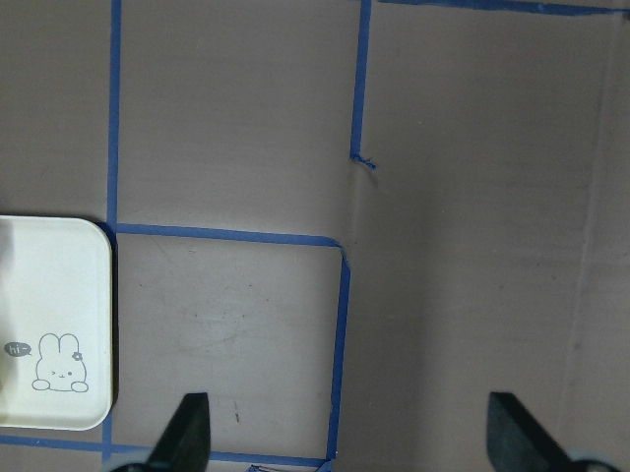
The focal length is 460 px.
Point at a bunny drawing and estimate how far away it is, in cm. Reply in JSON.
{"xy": [60, 368], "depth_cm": 47.7}
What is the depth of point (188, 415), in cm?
12.8
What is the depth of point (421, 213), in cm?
45.8
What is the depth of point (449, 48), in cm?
44.1
